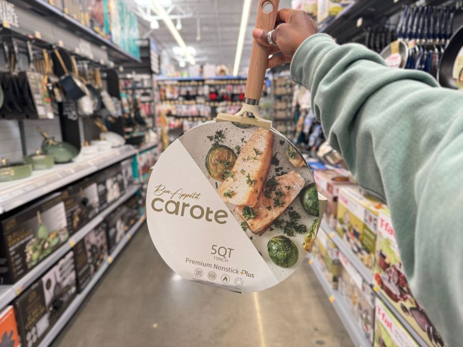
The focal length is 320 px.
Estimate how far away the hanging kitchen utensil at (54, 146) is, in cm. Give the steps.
Endpoints: (37, 129), (78, 151)
Physical size ≈ 36.4 cm
Apparent size = √((78 − 37)² + (151 − 129)²) = 47 px
Depth = focal length × physical size ÷ apparent size = 320 × 36.4 ÷ 47 = 247.8 cm
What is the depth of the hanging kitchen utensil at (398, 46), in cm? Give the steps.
Endpoints: (404, 10), (381, 56)
Physical size ≈ 27.3 cm
Apparent size = √((404 − 381)² + (56 − 10)²) = 51 px
Depth = focal length × physical size ÷ apparent size = 320 × 27.3 ÷ 51 = 171.3 cm
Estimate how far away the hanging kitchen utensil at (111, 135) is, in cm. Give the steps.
Endpoints: (94, 120), (124, 144)
Physical size ≈ 42.6 cm
Apparent size = √((124 − 94)² + (144 − 120)²) = 38 px
Depth = focal length × physical size ÷ apparent size = 320 × 42.6 ÷ 38 = 358.7 cm
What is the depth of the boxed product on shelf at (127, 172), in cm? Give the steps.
Endpoints: (126, 159), (127, 188)
Physical size ≈ 33.6 cm
Apparent size = √((127 − 126)² + (188 − 159)²) = 29 px
Depth = focal length × physical size ÷ apparent size = 320 × 33.6 ÷ 29 = 370.8 cm
